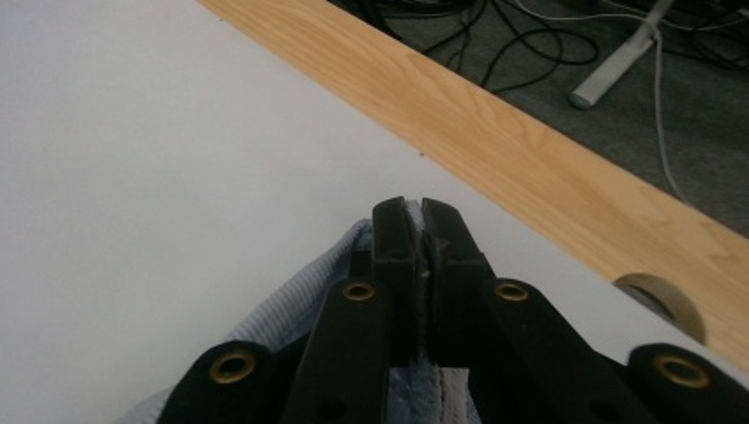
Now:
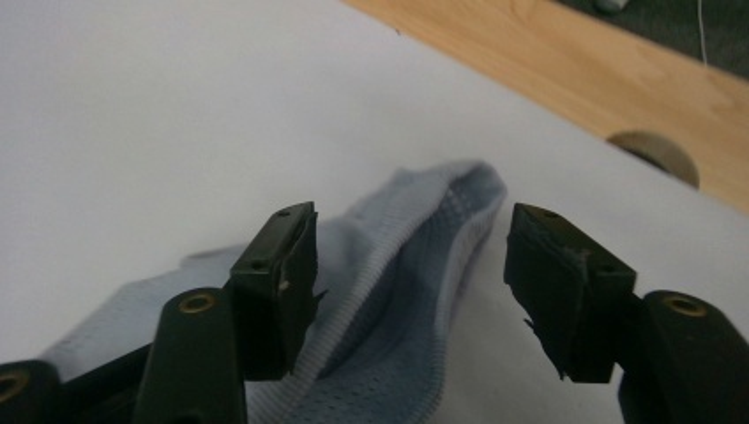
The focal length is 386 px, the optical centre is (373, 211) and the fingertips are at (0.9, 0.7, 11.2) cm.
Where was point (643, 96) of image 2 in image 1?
[648, 238]
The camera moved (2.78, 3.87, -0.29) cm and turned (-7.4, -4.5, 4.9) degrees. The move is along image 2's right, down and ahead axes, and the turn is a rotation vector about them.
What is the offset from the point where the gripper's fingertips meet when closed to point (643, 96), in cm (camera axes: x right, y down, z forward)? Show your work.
In image 1: (648, 238)
Lens distortion: small
Corrected for the turn = (648, 238) rotated by (7.4, 4.5, -4.9) degrees = (697, 162)
Shift in y = 162 - 96 = 66 px
Pixels from centre = 162 - 211 = -49 px
Depth = (focal length * move down - pixels from centre * move ahead) / shift = (386 * 3.87 - (-49) * (-0.29)) / 66 = (1493.82 - 14.21) / 66 = 1479.61 / 66 = 22.4 cm
Right of the camera: about 15.9 cm
Down from the camera: about -6.8 cm
Offset = (right, down, depth) - fingertips = (15.9, -6.8, 22.4) - (0.9, 0.7, 11.2) = (15.0, -7.5, 11.2) cm
Would the fingertips close on that exact spot? no
